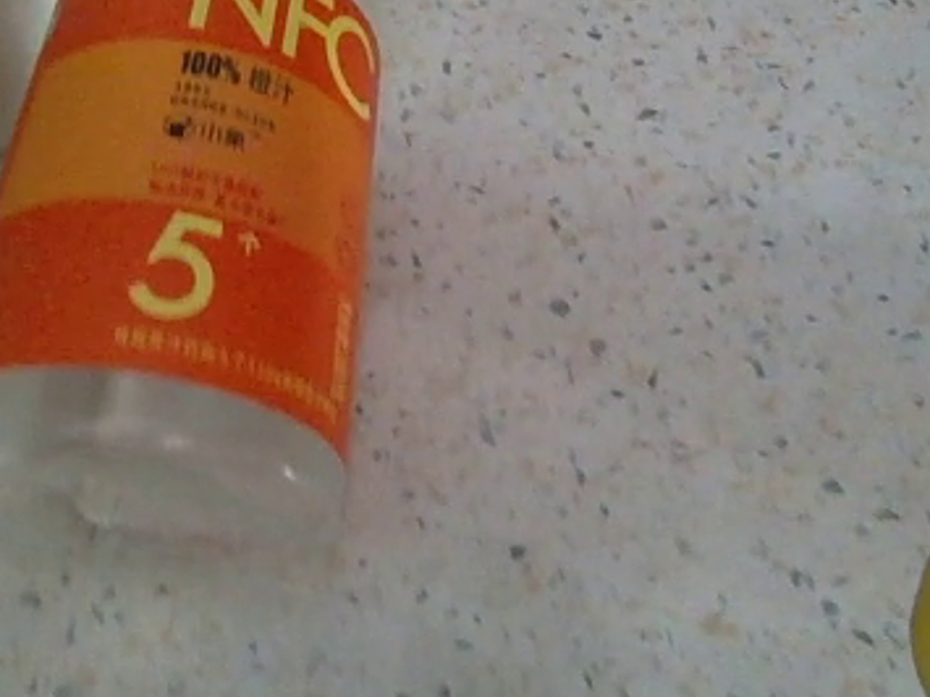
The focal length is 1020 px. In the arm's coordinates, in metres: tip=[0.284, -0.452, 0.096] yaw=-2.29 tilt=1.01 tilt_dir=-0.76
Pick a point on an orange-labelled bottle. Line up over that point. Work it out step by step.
Orange-labelled bottle: at (168, 195)
Spot straight below the gripper: (371, 690)
Offset right in the image: about -0.030 m
Offset up in the image: about 0.051 m
Image right, in the arm's axes = (cos(yaw), sin(yaw)) = (cos(-2.29), sin(-2.29)) = (-0.659, -0.752)
Image up, in the arm's axes = (-sin(yaw), cos(yaw)) = (0.752, -0.659)
Move = offset right * image right + offset up * image up = -0.030 * (-0.659, -0.752) + 0.051 * (0.752, -0.659) = (0.058, -0.011) m
Goal = tip + move = (0.284, -0.452) + (0.058, -0.011) = (0.342, -0.463) m
Length of the move = sqrt(0.058^2 + (-0.011)^2) = 0.059 m
Lined up to begin with (within 0.02 m)? 0.059 >= 0.02, so no
